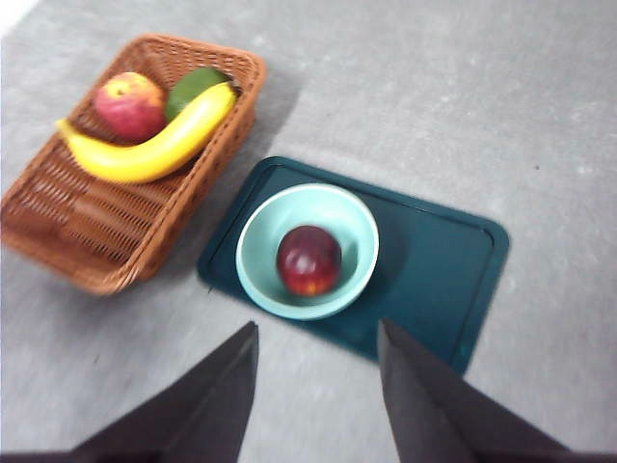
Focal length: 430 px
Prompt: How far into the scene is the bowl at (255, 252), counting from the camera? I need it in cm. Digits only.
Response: 39

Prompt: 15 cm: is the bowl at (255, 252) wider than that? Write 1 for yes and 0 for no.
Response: 0

